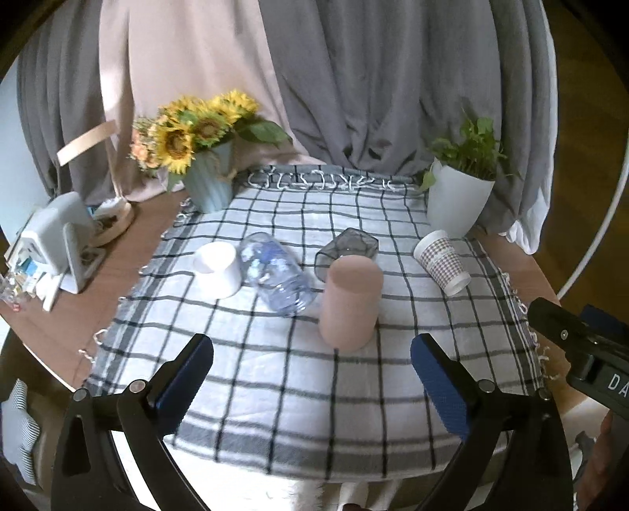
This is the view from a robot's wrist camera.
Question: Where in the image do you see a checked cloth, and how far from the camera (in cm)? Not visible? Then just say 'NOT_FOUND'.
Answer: (314, 393), 25.1 cm

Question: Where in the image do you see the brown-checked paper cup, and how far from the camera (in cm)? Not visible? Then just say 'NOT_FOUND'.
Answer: (442, 261), 33.8 cm

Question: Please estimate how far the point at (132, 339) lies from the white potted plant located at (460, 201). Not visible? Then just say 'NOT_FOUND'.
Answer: The 3D distance between the point at (132, 339) and the white potted plant located at (460, 201) comes to 62.5 cm.

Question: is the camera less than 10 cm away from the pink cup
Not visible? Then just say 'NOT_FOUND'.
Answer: no

